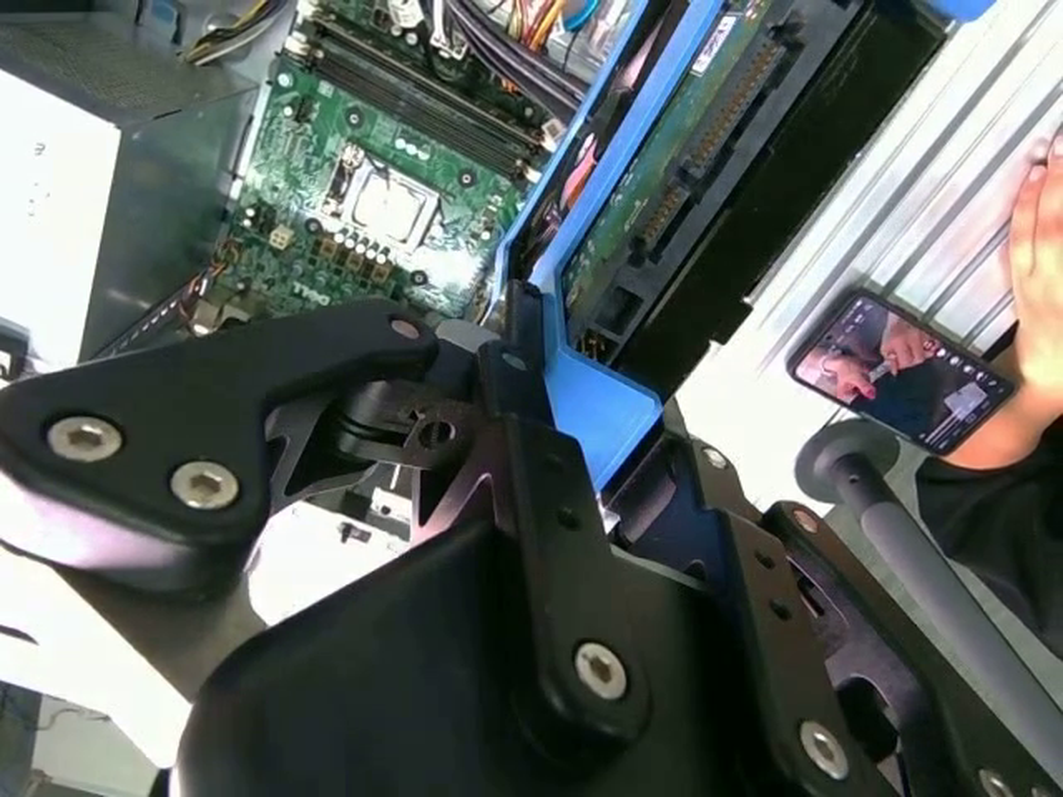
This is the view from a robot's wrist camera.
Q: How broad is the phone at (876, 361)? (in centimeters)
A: 8.0 centimeters
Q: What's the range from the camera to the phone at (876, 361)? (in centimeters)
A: 47.1 centimeters
